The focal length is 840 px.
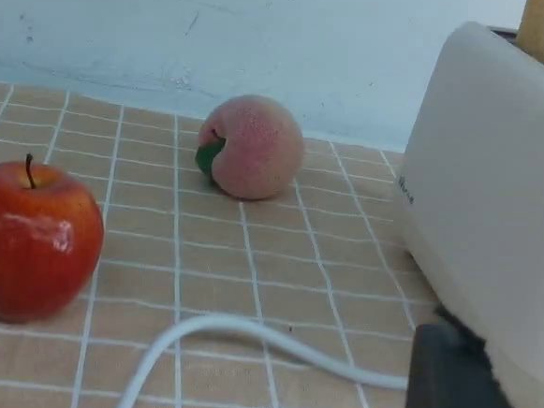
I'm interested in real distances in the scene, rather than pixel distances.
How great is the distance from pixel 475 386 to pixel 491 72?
16.14 inches

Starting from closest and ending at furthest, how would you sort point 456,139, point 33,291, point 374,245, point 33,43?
point 33,291 < point 456,139 < point 374,245 < point 33,43

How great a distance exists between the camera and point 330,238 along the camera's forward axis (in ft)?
2.030

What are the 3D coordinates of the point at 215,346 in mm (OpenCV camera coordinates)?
(-30, 76, 451)

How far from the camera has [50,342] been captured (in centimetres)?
42.1

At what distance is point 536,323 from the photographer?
0.417 m

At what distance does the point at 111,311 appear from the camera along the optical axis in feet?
1.505

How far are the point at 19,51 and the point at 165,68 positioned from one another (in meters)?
0.134

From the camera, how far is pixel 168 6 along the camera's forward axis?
755 millimetres

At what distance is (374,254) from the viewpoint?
0.614 meters

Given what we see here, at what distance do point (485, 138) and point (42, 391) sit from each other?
0.270m

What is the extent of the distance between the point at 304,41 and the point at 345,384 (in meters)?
0.420

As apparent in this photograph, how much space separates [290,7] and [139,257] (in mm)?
349

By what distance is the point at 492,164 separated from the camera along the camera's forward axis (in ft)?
1.523

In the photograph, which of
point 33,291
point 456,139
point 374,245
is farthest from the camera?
point 374,245

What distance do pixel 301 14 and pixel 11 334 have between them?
1.506 ft

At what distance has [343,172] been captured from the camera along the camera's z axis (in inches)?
29.41

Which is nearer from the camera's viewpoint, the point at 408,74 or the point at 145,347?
the point at 145,347

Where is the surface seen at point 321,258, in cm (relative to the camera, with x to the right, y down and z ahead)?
(3.4, 3.7, 58.2)

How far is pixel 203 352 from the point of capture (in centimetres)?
44.3

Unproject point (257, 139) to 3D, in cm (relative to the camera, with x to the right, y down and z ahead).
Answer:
(-1.0, -4.4, 58.3)

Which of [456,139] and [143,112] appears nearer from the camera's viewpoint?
[456,139]

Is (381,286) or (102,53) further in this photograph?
(102,53)
